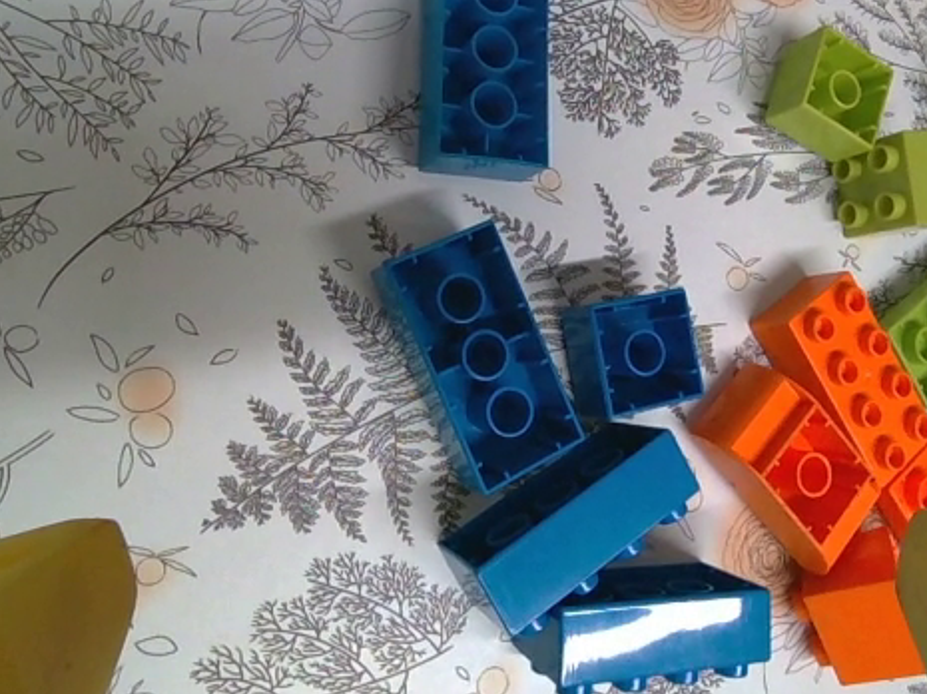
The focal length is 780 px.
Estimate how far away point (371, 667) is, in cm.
20.1
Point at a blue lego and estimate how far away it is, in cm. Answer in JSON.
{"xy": [585, 511], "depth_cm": 19.4}
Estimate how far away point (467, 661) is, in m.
0.210
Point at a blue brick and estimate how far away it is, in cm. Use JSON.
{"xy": [501, 407], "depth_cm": 20.7}
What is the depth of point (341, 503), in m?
0.204
